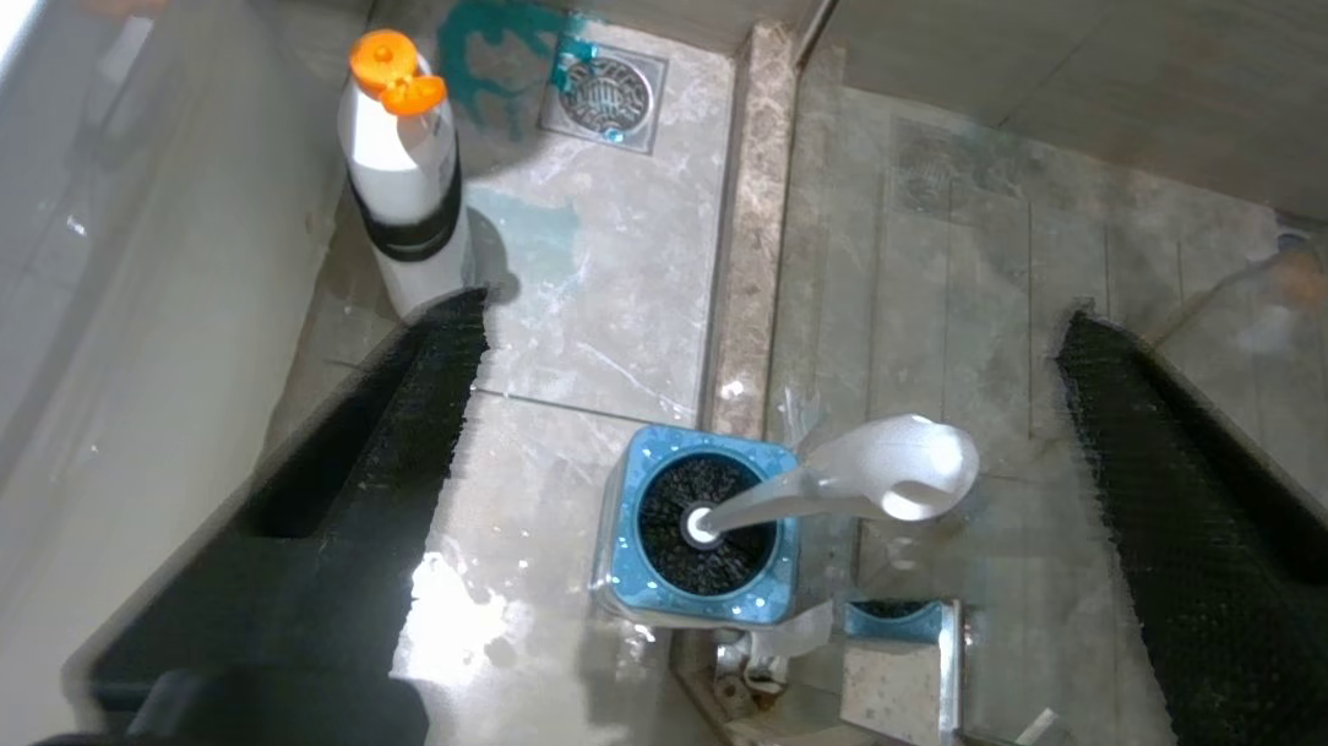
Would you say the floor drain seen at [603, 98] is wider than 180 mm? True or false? False
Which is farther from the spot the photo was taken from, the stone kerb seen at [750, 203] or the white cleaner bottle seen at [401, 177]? The stone kerb
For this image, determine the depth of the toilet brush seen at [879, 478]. ~18.9 cm
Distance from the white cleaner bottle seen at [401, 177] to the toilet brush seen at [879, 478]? ~31.8 cm
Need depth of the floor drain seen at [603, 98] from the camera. ~70.3 cm
